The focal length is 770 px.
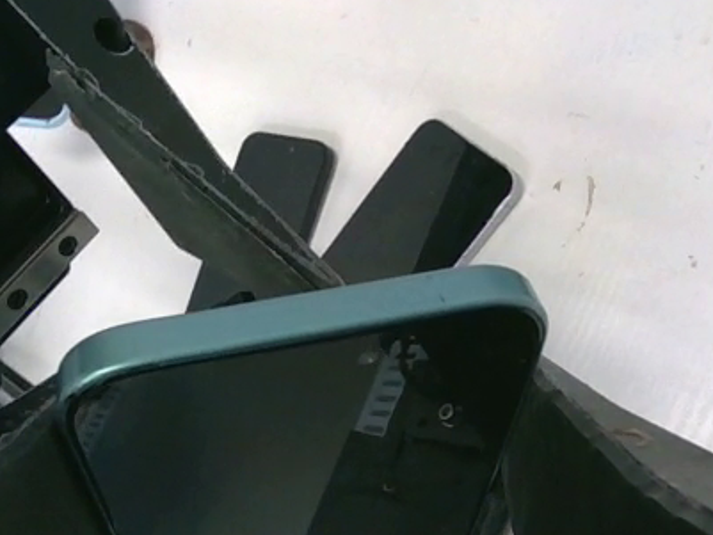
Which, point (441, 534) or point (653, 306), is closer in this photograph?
point (441, 534)

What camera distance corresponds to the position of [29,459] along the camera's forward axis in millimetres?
94

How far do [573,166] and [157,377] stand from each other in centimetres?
30.9

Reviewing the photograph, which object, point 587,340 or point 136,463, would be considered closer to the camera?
point 136,463

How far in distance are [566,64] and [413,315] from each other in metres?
0.318

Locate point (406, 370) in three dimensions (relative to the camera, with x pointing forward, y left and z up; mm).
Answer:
(112, -7, -15)

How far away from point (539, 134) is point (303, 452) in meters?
0.303

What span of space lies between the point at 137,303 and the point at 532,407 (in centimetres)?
42.8

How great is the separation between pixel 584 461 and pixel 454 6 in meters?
0.375

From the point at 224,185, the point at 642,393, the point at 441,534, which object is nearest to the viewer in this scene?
the point at 441,534

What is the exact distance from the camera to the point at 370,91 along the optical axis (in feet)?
1.481

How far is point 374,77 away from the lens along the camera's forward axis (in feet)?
1.486

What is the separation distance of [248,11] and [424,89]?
16.7cm

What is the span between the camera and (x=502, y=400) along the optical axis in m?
0.122

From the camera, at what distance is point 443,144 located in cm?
41.0

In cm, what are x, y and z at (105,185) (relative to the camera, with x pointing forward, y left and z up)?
(56.4, 18.7, 6.1)

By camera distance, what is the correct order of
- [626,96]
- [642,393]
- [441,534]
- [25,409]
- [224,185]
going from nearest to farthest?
[25,409], [441,534], [224,185], [642,393], [626,96]

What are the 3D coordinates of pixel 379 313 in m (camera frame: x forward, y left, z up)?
(0.106, -0.003, -0.006)

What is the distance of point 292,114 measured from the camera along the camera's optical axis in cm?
48.1

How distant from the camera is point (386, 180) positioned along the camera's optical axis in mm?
425

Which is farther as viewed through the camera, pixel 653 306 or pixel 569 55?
pixel 569 55

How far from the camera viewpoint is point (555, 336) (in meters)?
0.359

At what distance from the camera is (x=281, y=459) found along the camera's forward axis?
117mm
